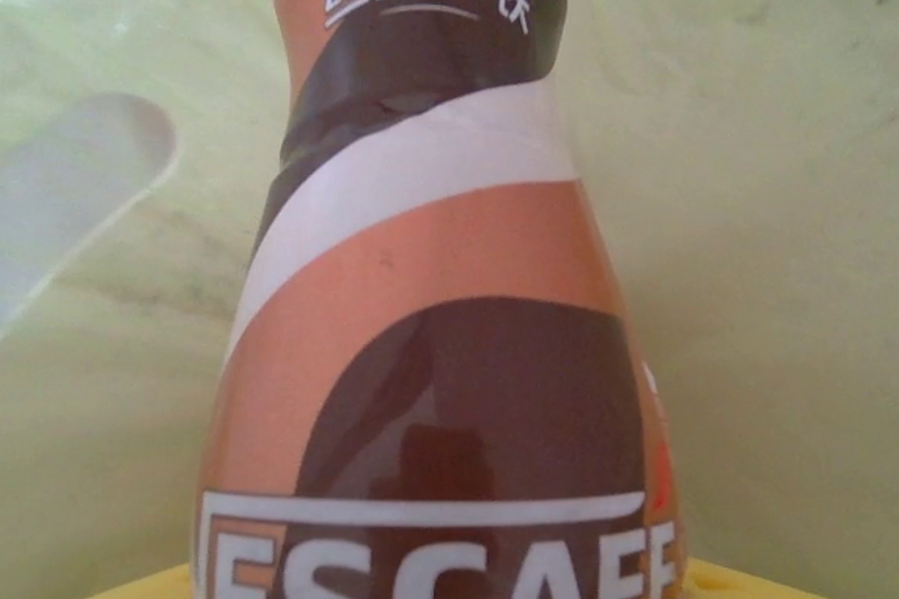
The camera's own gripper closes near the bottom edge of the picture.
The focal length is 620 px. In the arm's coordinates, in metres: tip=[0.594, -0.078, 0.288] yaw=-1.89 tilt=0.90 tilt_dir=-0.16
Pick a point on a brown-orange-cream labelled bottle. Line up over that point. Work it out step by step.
Brown-orange-cream labelled bottle: pixel (442, 540)
Where the gripper would land: (466, 576)
Offset right in the image ≈ 0.005 m (measured in the arm's xy plane; from this camera angle, the point appears left of the landing spot)
Offset up in the image ≈ 0.000 m
Image right, in the arm's axes = (cos(yaw), sin(yaw)) = (cos(-1.89), sin(-1.89)) = (-0.314, -0.949)
Image up, in the arm's axes = (-sin(yaw), cos(yaw)) = (0.949, -0.314)
Move = offset right · image right + offset up · image up = 0.005 · (-0.314, -0.949) + 0.000 · (0.949, -0.314) = (-0.002, -0.005) m
Target = tip + move = (0.594, -0.078) + (-0.002, -0.005) = (0.592, -0.083) m
Length of the move = √((-0.002)² + (-0.005)²) = 0.005 m
Already lined up (within 0.02 m)? 0.005 < 0.02, so yes
